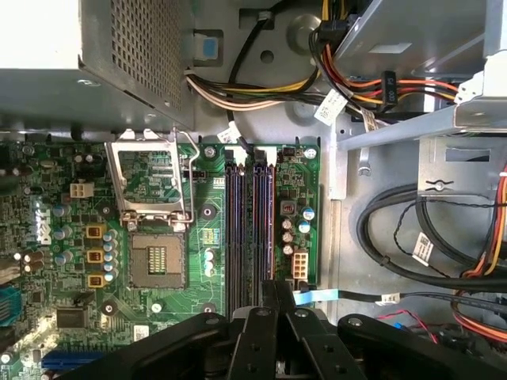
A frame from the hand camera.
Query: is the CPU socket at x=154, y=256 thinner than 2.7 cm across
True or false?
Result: false
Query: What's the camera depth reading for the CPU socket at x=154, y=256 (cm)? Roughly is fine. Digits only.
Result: 23
